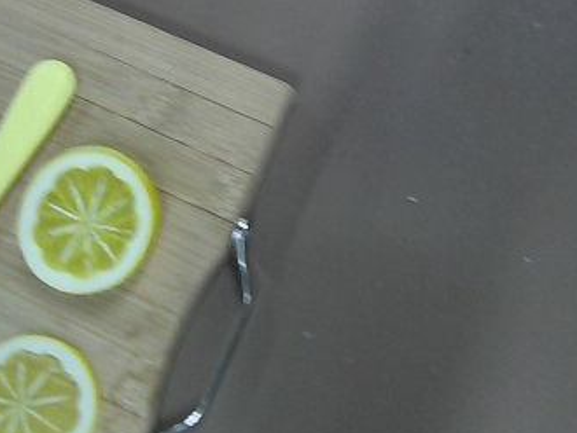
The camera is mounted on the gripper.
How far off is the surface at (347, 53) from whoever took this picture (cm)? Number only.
36.5
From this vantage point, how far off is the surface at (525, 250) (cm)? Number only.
34.9
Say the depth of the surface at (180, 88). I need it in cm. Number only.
36.0
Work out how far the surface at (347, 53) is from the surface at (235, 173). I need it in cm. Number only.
7.6
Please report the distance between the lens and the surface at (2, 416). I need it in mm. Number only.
363
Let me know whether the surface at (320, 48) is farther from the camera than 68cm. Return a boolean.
false
